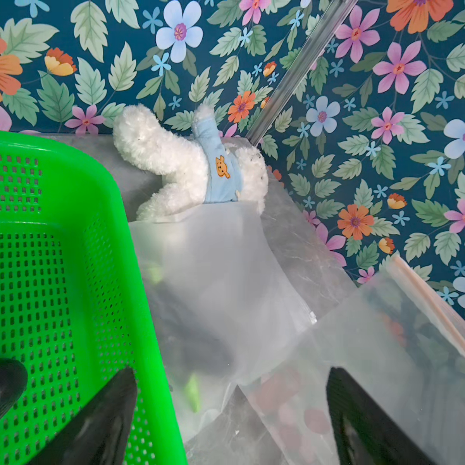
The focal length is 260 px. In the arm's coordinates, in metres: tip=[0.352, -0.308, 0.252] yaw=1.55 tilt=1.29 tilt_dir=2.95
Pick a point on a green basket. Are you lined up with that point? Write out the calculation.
Green basket: pixel (7, 255)
Going straight down, the gripper lands at: (106, 456)
Offset right in the picture ≈ -0.158 m
Offset up in the picture ≈ 0.155 m
Picture right, in the arm's axes = (cos(yaw), sin(yaw)) = (cos(1.55), sin(1.55)) = (0.021, 1.000)
Picture up, in the arm's axes = (-sin(yaw), cos(yaw)) = (-1.000, 0.021)
Move = offset right × picture right + offset up × picture up = -0.158 × (0.021, 1.000) + 0.155 × (-1.000, 0.021) = (-0.158, -0.155) m
New position = tip + move = (0.352, -0.308) + (-0.158, -0.155) = (0.194, -0.463) m
Length of the move = √((-0.158)² + (-0.155)²) = 0.221 m
Lined up (within 0.02 m)? 0.221 ≥ 0.02, so no
